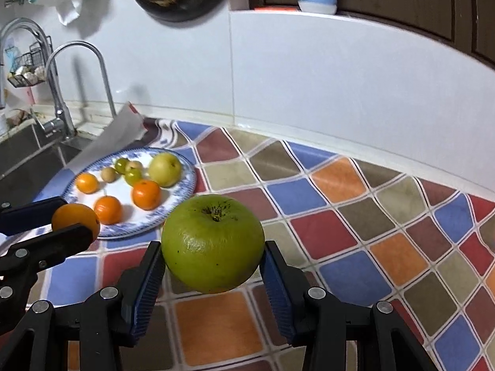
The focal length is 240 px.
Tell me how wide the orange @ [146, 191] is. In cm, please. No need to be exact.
4 centimeters.
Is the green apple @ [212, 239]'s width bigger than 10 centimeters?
No.
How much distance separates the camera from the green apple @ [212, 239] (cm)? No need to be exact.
10 centimeters.
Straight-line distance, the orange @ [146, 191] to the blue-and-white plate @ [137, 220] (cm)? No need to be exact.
4 centimeters.
